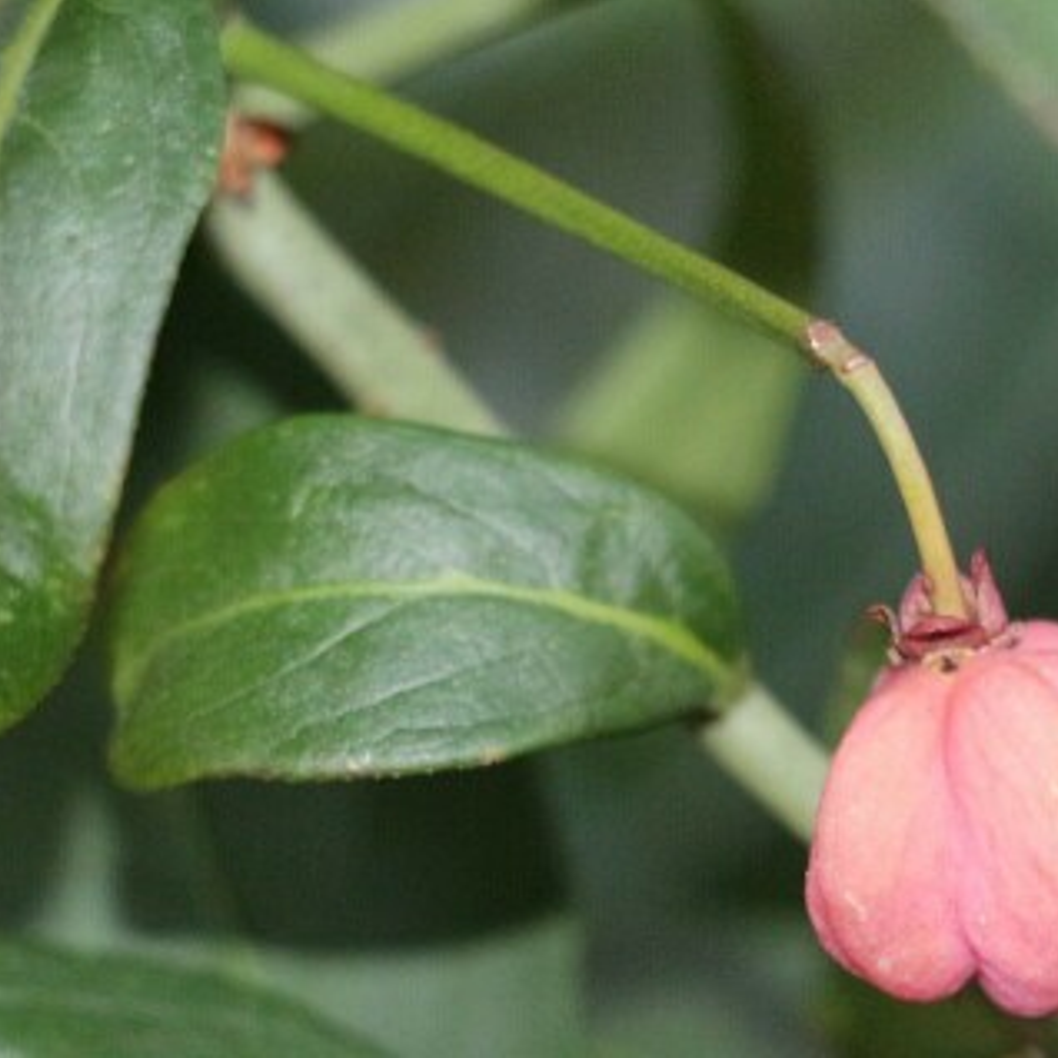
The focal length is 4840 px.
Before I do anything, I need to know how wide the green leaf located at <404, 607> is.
Best guess: 1.2 centimetres.
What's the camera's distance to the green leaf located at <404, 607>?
Approximately 17.3 centimetres.
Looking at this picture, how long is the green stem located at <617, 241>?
Approximately 3.1 centimetres.
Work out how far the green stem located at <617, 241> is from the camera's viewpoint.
Somewhere near 16.1 centimetres.
